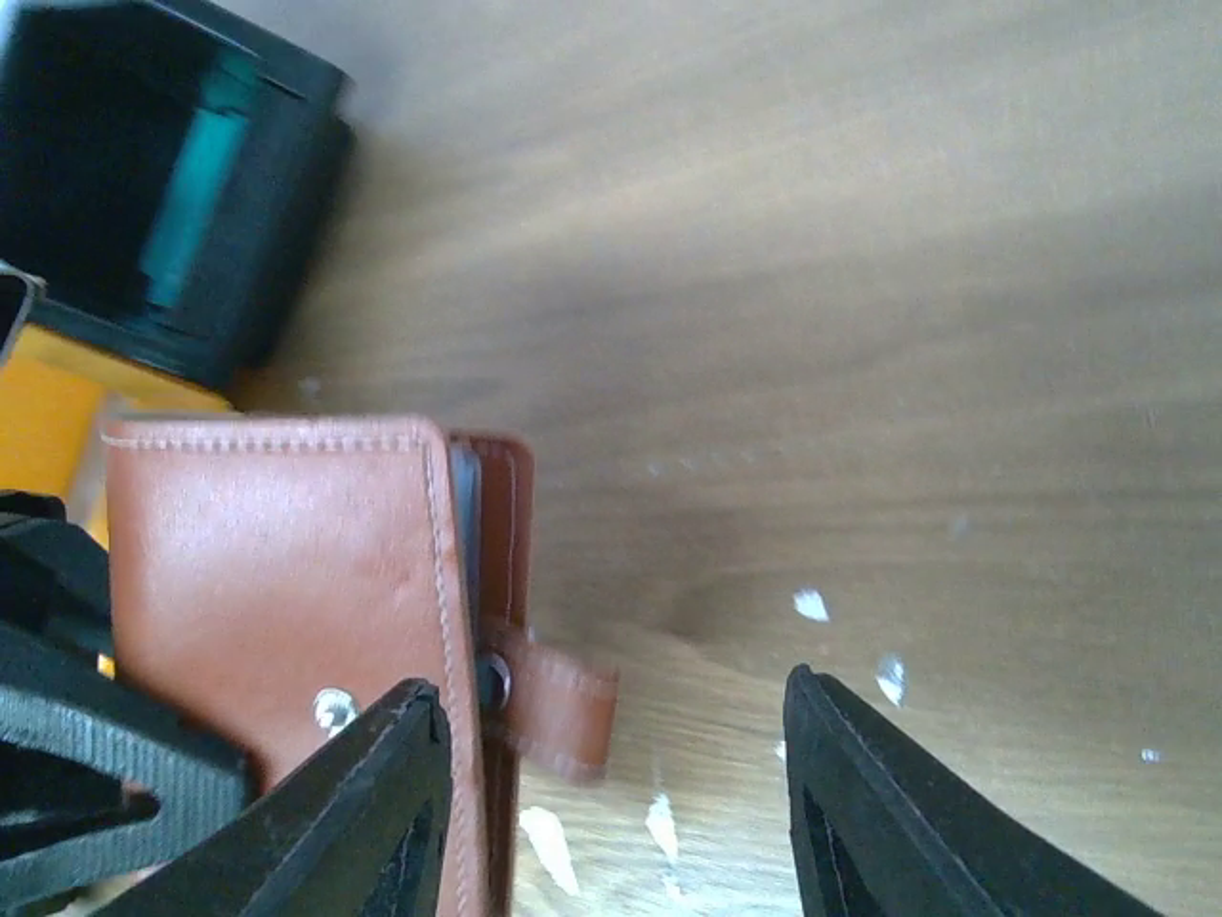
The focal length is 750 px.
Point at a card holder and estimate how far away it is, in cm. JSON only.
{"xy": [287, 564], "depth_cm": 12.3}
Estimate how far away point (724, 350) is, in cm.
18.4
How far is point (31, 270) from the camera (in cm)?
34.5
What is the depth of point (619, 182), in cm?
21.2
